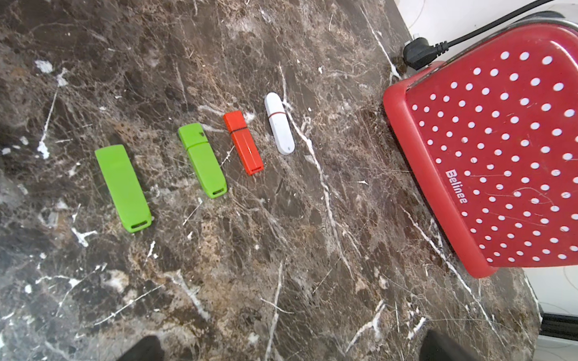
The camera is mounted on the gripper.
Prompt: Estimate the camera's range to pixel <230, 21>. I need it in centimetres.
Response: 28.1 cm

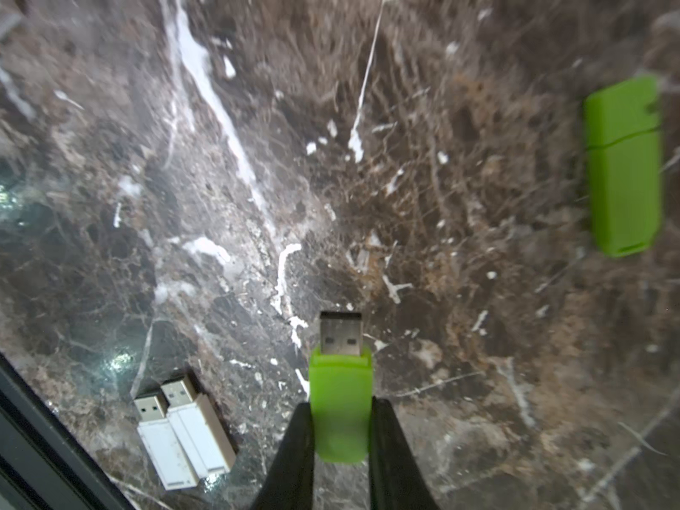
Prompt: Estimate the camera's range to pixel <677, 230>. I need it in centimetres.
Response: 11.5 cm

